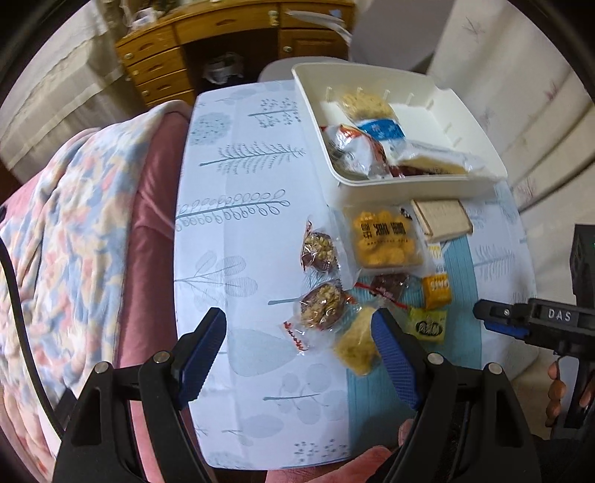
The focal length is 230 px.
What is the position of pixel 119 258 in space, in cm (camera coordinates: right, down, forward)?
(-37.6, 1.1, 37.9)

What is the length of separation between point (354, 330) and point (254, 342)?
0.374 feet

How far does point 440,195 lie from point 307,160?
7.83 inches

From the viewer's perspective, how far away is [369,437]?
0.704 feet

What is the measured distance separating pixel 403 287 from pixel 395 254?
52mm

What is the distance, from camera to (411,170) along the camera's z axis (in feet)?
0.848

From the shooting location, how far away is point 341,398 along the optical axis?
23.2 cm

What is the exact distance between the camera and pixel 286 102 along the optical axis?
35.1 centimetres

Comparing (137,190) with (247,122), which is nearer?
(247,122)

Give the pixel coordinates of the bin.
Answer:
(479,123)

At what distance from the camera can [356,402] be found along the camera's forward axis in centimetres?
23.0

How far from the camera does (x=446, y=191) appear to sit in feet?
0.864

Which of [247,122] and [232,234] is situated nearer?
[232,234]

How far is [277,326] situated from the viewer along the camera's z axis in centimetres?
25.5

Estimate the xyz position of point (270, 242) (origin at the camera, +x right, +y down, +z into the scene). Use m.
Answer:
(-0.032, -0.013, 0.281)

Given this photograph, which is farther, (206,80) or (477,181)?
(206,80)

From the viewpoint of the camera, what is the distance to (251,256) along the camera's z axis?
0.276 metres

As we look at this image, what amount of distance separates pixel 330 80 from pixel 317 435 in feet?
1.717
